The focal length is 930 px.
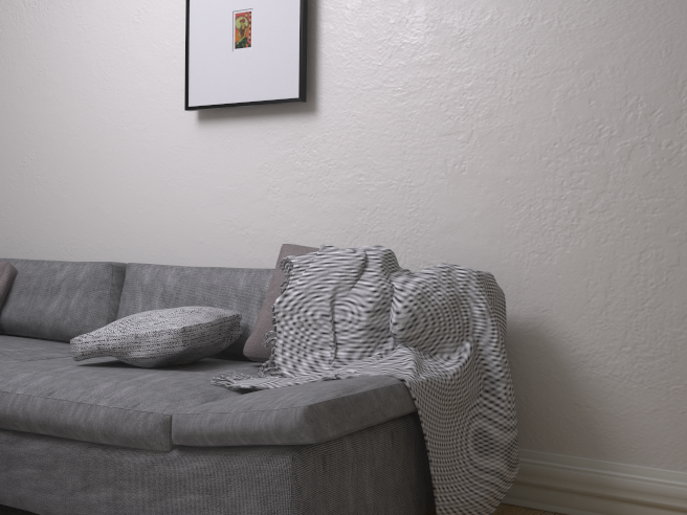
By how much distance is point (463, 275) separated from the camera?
2.74 metres

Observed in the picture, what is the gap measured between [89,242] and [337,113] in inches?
55.1

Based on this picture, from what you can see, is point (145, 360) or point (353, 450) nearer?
point (353, 450)

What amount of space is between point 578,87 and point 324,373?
3.86 ft

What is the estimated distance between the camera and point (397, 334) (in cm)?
259

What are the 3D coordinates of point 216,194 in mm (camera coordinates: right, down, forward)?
(-501, -251, 3687)

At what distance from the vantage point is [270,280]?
315cm

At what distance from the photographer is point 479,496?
253cm

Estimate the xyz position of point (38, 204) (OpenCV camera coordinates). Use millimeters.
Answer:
(-1392, -242, 4297)

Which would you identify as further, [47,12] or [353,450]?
[47,12]

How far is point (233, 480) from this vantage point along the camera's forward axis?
6.98 ft

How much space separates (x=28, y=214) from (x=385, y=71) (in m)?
1.99

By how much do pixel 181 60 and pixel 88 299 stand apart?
3.39 feet

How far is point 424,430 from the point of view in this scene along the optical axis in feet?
7.80

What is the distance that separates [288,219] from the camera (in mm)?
3485

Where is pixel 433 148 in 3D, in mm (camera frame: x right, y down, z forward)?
(304, -371, 3133)

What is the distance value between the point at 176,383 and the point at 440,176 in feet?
3.80

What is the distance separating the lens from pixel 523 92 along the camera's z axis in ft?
9.66

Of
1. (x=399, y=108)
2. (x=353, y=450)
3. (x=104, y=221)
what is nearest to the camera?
(x=353, y=450)

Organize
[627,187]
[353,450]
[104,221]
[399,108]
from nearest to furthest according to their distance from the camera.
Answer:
[353,450]
[627,187]
[399,108]
[104,221]

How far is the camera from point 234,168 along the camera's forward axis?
3633 millimetres

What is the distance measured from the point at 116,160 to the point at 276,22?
3.39 feet
